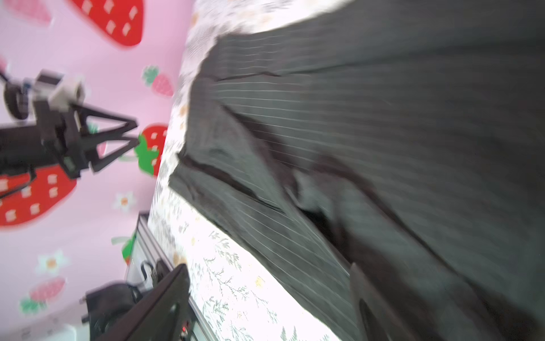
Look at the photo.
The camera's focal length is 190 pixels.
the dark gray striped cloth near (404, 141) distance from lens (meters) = 0.19
